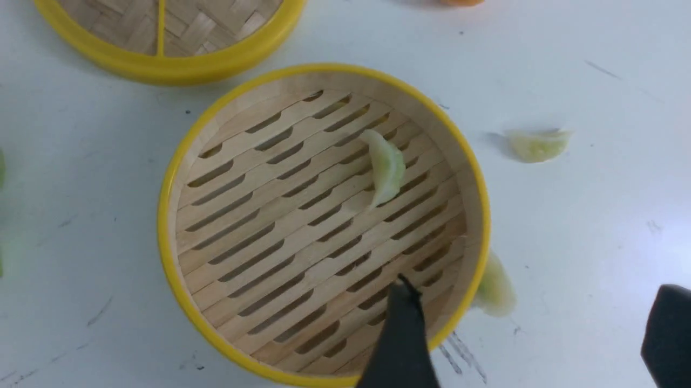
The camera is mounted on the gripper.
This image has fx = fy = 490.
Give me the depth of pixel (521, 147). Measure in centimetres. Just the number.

43.5

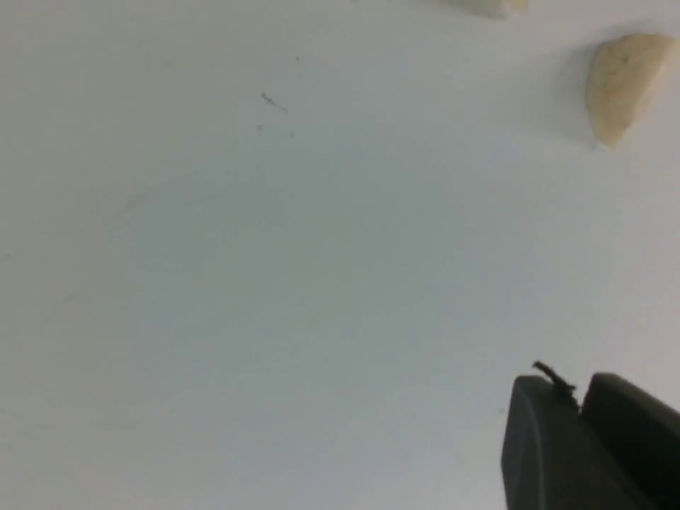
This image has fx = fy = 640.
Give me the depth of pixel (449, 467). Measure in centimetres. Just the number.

29.2

